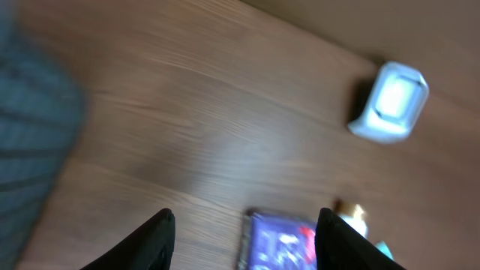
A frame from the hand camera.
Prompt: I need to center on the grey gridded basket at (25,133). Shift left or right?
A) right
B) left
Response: B) left

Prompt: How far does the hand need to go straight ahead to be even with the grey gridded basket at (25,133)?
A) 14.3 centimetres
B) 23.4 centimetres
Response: A) 14.3 centimetres

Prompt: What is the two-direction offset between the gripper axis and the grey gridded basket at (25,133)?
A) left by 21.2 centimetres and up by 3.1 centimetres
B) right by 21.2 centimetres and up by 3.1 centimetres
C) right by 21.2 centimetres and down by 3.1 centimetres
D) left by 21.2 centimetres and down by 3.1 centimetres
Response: D) left by 21.2 centimetres and down by 3.1 centimetres

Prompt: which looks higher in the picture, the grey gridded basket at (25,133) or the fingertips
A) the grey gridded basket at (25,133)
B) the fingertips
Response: A) the grey gridded basket at (25,133)

